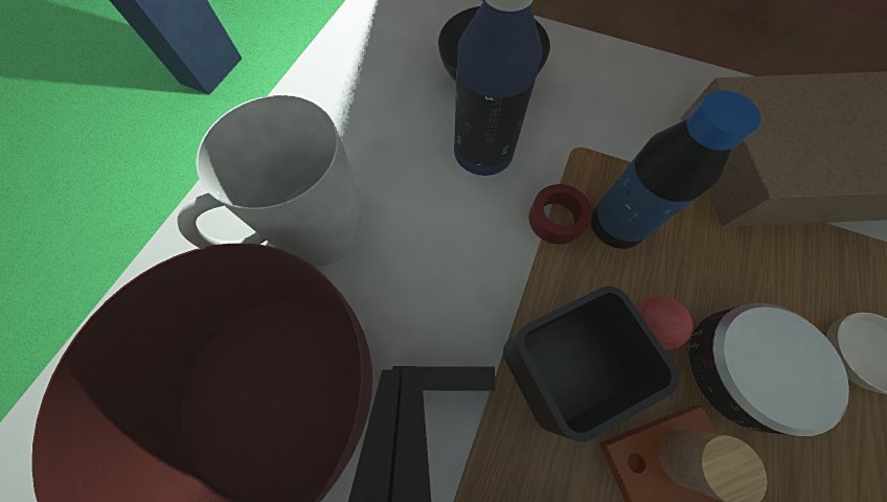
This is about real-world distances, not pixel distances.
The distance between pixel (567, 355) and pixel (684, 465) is 3.5 in.
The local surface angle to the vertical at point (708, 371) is 0 deg.
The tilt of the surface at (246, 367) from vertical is 90 deg.
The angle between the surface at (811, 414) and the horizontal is 0 deg.
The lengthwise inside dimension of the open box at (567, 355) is 2.8 in.
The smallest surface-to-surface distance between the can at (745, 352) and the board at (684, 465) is 0.4 in.
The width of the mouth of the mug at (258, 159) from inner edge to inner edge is 3.3 in.
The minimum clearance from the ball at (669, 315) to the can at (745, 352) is 0.4 in.
